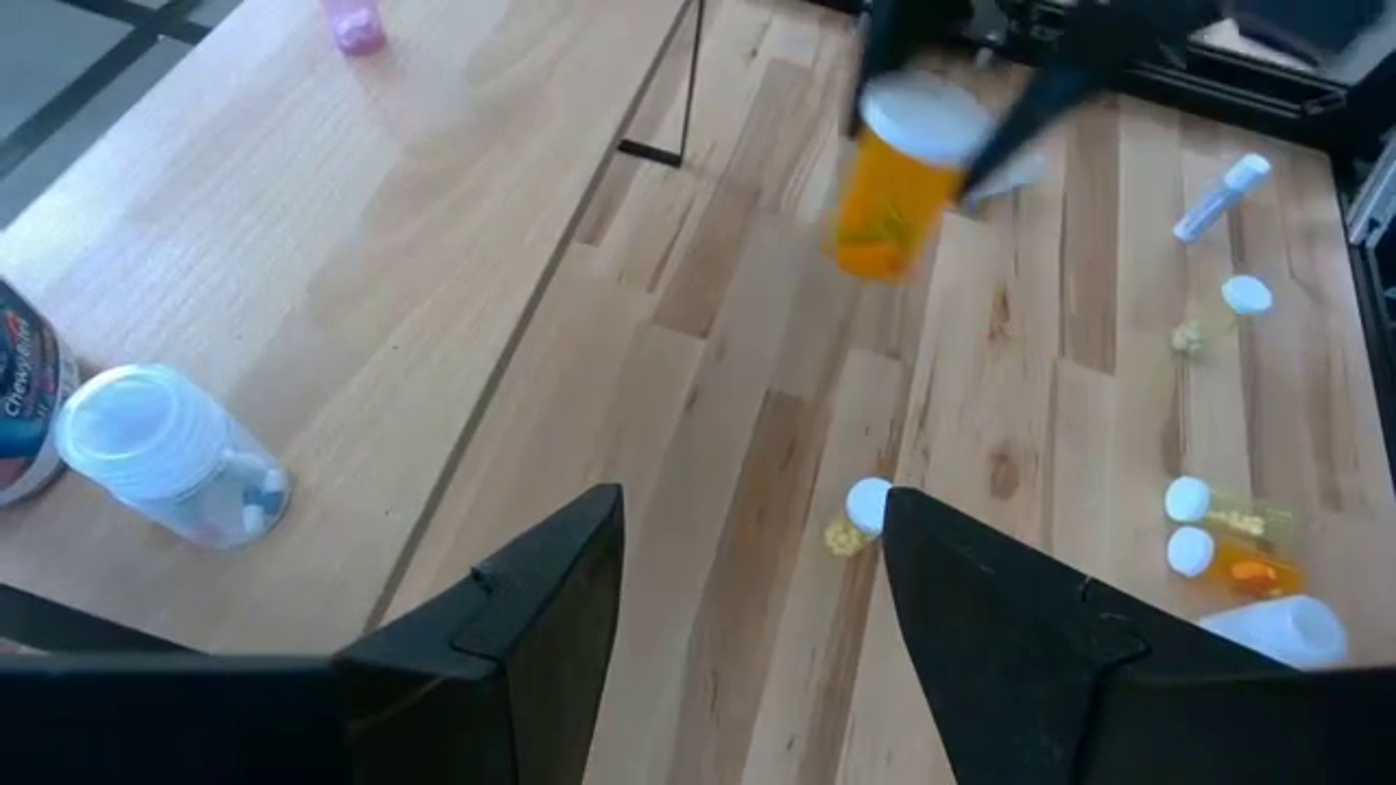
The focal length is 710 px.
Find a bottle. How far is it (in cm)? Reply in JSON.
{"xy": [153, 439], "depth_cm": 17.6}
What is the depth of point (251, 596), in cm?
21.5
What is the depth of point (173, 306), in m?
0.259
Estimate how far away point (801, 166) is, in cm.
53.6
